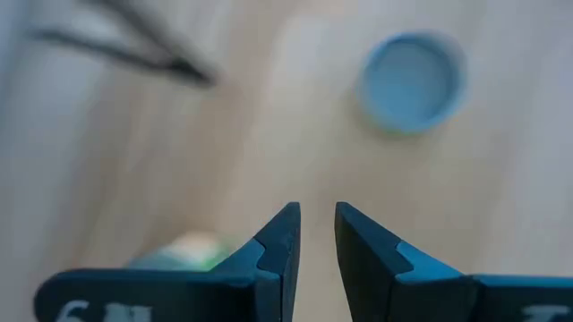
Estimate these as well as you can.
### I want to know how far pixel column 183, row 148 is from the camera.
About 23.4 centimeters from the camera.

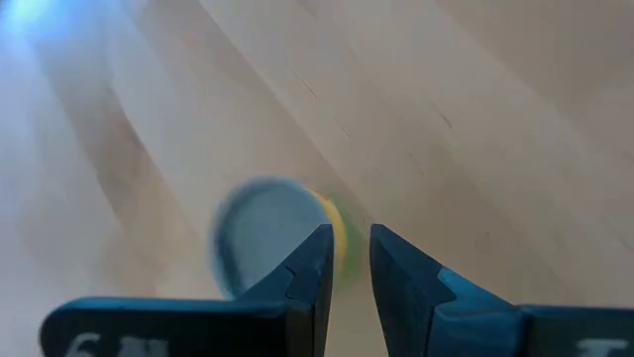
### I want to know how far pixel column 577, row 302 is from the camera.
About 13.3 centimeters from the camera.

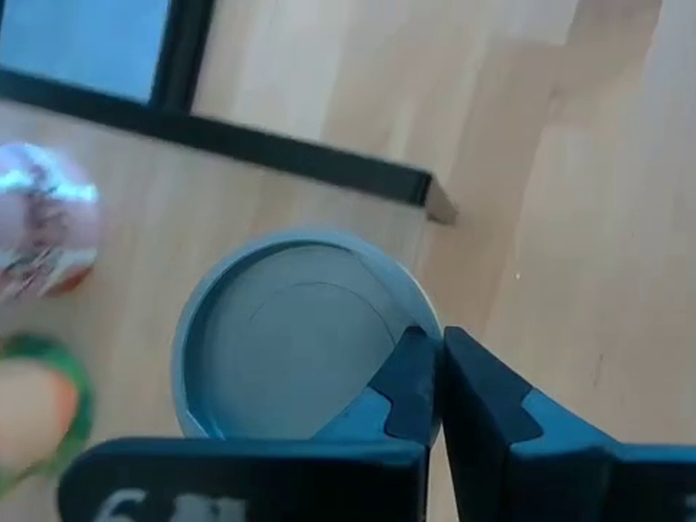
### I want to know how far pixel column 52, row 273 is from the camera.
About 18.6 centimeters from the camera.

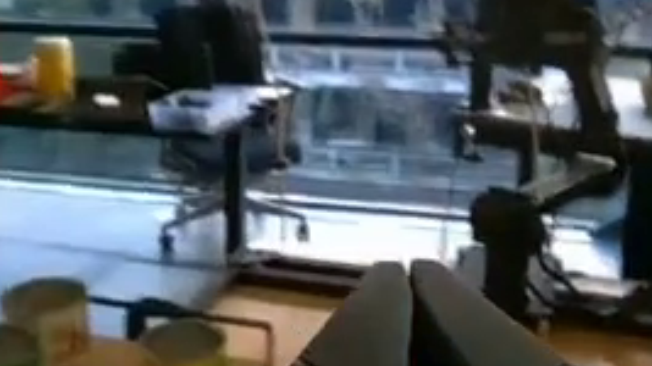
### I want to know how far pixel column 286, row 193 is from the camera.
About 373.5 centimeters from the camera.

